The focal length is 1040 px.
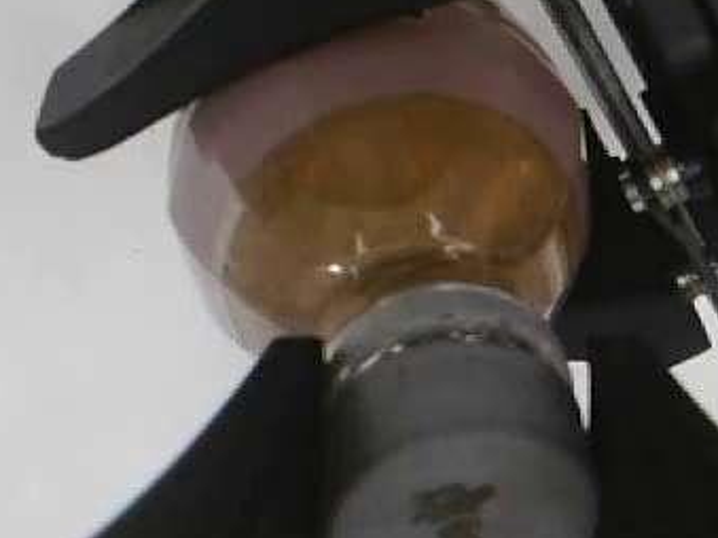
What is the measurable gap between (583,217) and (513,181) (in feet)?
0.08

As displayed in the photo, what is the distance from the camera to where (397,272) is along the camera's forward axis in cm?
13.0

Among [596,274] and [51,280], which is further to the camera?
[51,280]

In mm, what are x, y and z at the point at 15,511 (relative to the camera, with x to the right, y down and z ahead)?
(-120, 85, 391)

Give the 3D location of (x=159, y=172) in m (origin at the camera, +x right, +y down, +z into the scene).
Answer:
(-0.060, -0.030, 0.325)

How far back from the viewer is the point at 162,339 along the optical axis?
1.182 feet

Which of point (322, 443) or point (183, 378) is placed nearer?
point (322, 443)

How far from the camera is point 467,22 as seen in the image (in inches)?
5.71

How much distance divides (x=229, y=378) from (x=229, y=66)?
0.24 metres

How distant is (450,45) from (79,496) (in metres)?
0.30

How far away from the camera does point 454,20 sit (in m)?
0.14

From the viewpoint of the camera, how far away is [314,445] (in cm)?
11.1

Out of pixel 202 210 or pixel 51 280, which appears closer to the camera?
pixel 202 210

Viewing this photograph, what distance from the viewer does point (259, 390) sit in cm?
10.6

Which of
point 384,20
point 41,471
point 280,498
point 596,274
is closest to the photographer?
point 280,498

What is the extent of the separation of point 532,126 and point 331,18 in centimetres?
3.1

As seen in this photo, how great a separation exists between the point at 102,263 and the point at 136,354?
0.04m

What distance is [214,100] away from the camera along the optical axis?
149mm

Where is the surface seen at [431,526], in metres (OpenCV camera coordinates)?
(0.007, 0.025, 0.103)

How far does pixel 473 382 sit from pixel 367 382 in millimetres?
11

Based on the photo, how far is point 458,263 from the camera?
0.433 feet

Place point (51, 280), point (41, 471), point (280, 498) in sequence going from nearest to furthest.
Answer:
point (280, 498) < point (51, 280) < point (41, 471)

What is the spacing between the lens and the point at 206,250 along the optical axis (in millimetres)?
146
